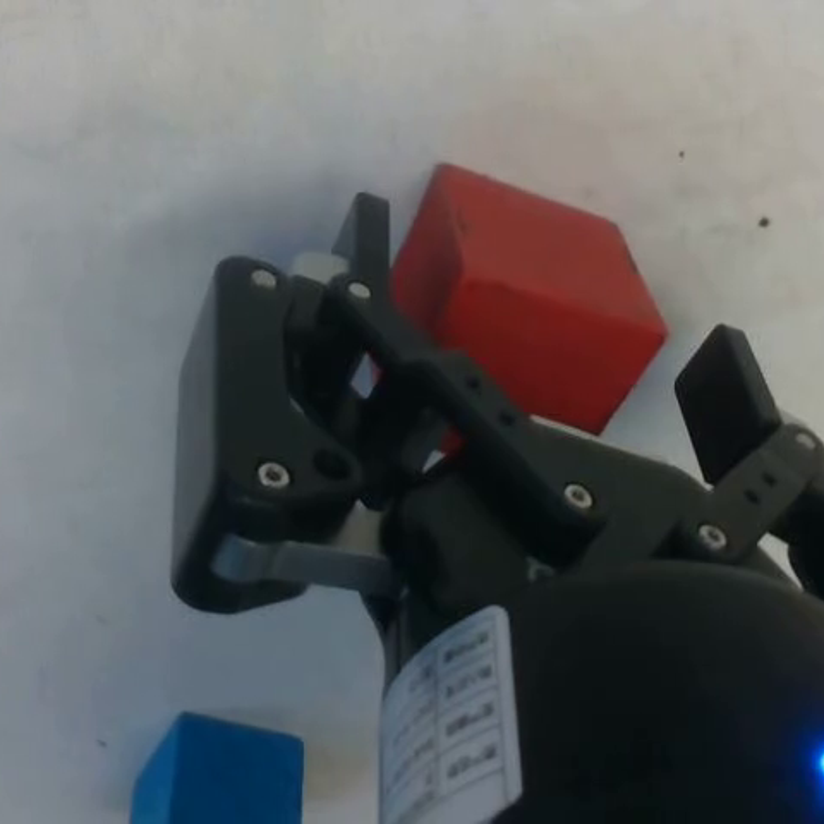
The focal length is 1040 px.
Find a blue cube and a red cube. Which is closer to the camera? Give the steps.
Blue cube: pixel (217, 793), depth ≈ 36.5 cm
Red cube: pixel (526, 311), depth ≈ 21.4 cm
Comparison: 21.4 < 36.5
Closer: red cube
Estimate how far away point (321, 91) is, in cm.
23.7
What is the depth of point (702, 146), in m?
0.25
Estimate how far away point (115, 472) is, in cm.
30.5
